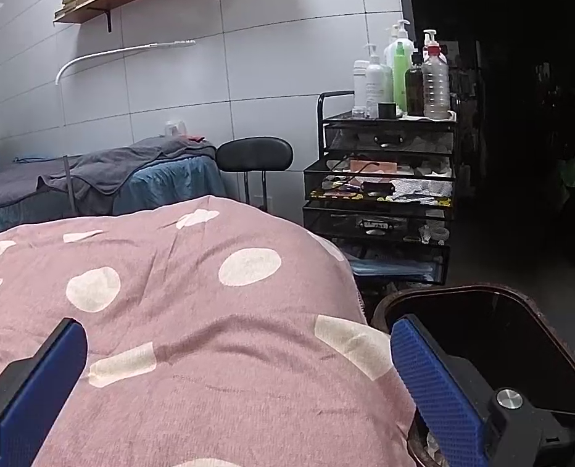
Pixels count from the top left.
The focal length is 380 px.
farthest of the surface at 472,99 and the surface at 514,326 = surface at 472,99
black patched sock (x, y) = No black patched sock in this image.
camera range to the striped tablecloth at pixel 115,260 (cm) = Not in view.
dark trash bin (x, y) = 508,335
